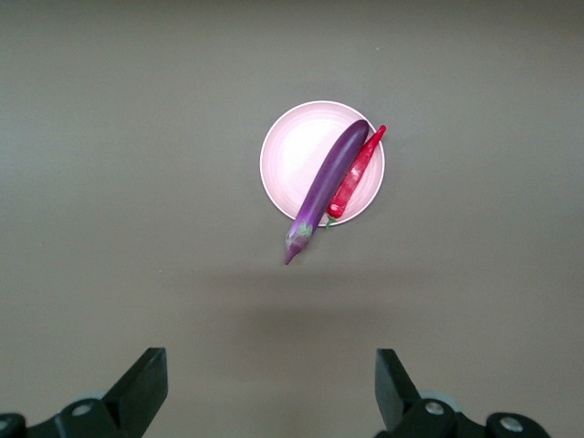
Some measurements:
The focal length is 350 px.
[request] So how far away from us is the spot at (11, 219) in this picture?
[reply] about 62.5 cm
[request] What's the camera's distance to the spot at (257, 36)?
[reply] about 56.1 cm
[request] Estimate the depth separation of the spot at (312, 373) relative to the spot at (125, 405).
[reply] about 50.7 cm
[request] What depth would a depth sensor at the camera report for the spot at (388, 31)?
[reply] about 54.9 cm
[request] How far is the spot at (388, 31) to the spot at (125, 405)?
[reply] about 59.8 cm
